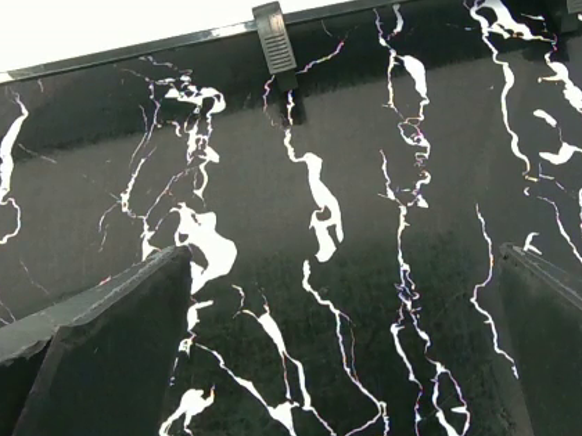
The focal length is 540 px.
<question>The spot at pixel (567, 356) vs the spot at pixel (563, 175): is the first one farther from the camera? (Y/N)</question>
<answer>N</answer>
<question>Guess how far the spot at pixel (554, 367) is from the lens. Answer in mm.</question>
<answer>Roughly 106 millimetres from the viewpoint.</answer>
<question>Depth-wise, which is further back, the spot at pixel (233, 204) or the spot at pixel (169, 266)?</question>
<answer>The spot at pixel (233, 204) sits farther back.</answer>
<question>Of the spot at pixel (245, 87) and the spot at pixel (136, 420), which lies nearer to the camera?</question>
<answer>Pretty sure it's the spot at pixel (136, 420).</answer>
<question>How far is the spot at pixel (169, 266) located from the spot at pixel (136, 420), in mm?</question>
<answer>My estimate is 37 millimetres.</answer>
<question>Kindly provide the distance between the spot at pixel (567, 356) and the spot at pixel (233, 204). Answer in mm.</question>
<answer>Around 165 millimetres.</answer>
